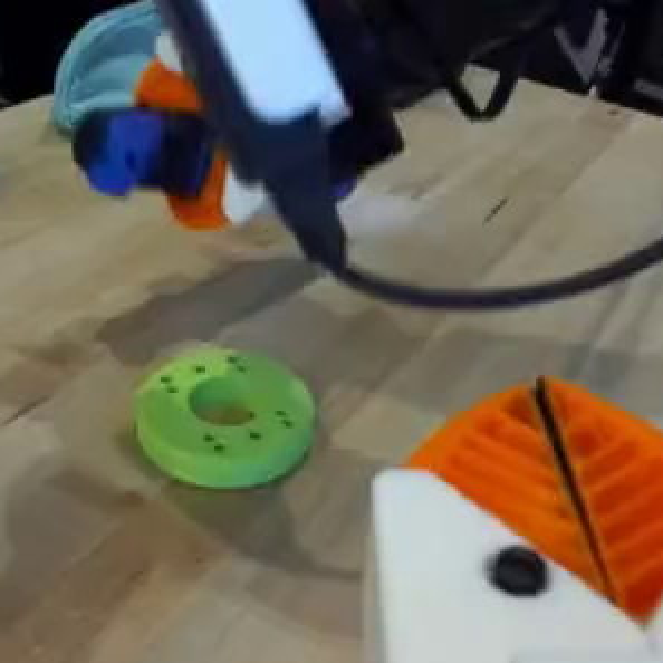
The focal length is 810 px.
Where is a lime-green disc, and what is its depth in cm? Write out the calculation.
Pixel: (222, 400)
Edge pixels: (137, 418), (313, 418)
Size in the image = 313 - 137 = 176 px
Real size ~ 8.5 cm
Distance = focal length * real size / size in the image = 810 * 8.5 / 176 = 39.1 cm
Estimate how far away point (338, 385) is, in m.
0.456
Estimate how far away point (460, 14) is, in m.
0.308
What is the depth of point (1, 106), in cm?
280.2
